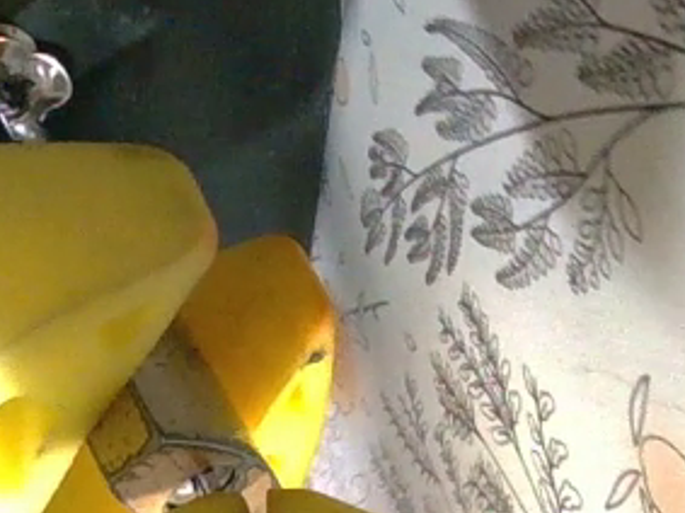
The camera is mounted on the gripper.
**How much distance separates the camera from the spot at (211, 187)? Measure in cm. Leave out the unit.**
18.7

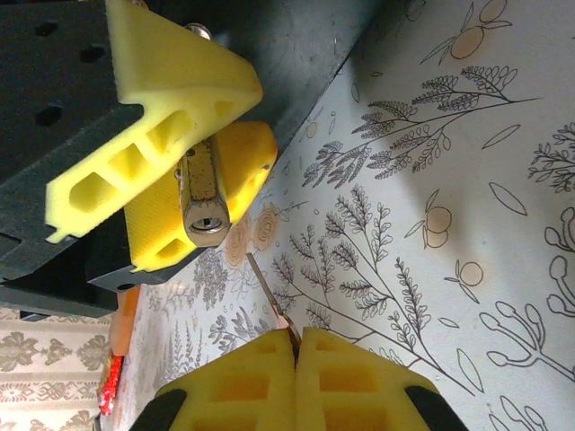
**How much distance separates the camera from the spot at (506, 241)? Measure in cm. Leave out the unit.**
9.3

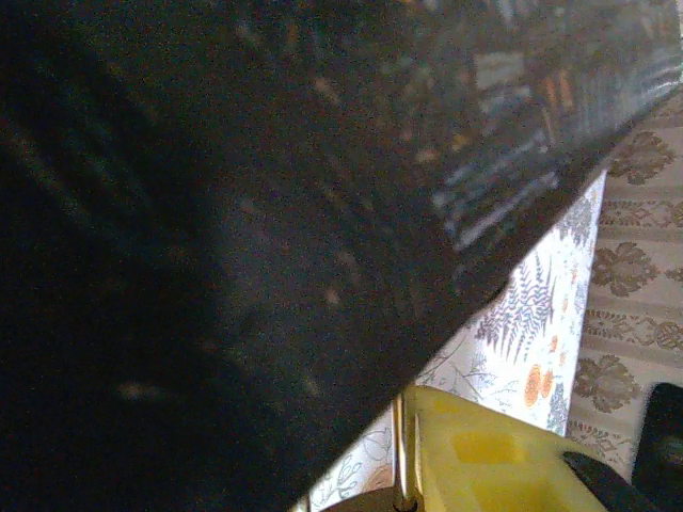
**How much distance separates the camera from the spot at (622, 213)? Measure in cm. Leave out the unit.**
51.9

